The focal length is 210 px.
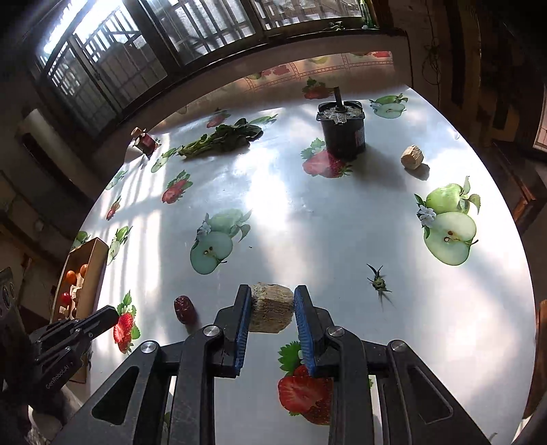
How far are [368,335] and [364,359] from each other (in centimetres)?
9.9

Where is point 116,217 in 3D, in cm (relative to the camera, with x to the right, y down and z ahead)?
(-37.8, -4.7, 41.1)

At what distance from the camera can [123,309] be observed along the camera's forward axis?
0.24 metres

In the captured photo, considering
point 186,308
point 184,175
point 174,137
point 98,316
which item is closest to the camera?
point 98,316

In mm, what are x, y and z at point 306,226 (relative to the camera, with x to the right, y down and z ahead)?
(37, -10, 214)

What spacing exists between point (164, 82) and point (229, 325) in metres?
1.60

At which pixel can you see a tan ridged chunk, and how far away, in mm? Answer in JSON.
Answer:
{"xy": [271, 312], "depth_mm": 112}

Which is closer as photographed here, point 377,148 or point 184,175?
point 377,148

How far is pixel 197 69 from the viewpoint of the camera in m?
0.88

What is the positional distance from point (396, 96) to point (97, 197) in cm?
229.4

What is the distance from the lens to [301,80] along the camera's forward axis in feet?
1.29

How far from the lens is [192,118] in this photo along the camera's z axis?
533 mm

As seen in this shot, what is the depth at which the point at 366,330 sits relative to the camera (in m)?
0.14

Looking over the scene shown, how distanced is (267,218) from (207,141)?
24.5 cm

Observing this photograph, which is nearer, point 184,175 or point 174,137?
point 184,175

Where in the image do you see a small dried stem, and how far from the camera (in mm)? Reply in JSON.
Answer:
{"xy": [378, 282], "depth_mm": 158}

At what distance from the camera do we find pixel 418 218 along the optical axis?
6.80 inches

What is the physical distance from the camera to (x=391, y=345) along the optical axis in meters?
0.06

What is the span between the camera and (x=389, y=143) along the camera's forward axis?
238 millimetres
